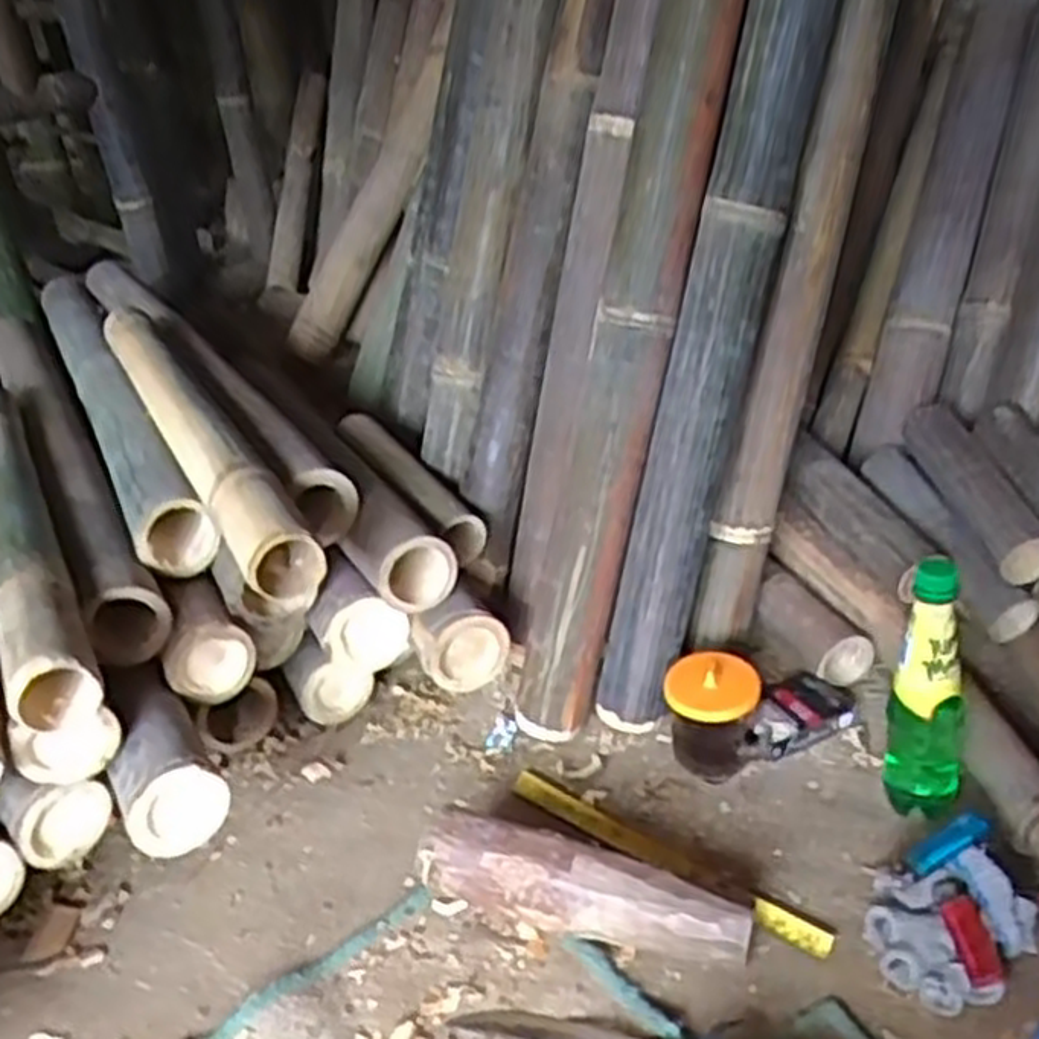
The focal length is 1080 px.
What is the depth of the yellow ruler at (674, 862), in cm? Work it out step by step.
Endpoints: (516, 781), (834, 947)
Real size ≈ 28.7 cm
Size in the image = sqrt((834 - 516)^2 + (947 - 781)^2) = 359 px
Distance from the camera = focal length * real size / size in the image = 1080 * 28.7 / 359 = 86.3 cm
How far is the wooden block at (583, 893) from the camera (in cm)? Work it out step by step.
Endpoints: (415, 853), (751, 937)
Real size ≈ 25.7 cm
Size in the image = sqrt((751 - 415)^2 + (937 - 853)^2) = 346 px
Distance from the camera = focal length * real size / size in the image = 1080 * 25.7 / 346 = 80.2 cm
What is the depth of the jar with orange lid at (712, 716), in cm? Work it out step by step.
Endpoints: (712, 650), (712, 781)
Real size ≈ 11.3 cm
Size in the image = 781 - 650 = 131 px
Distance from the camera = focal length * real size / size in the image = 1080 * 11.3 / 131 = 93.2 cm
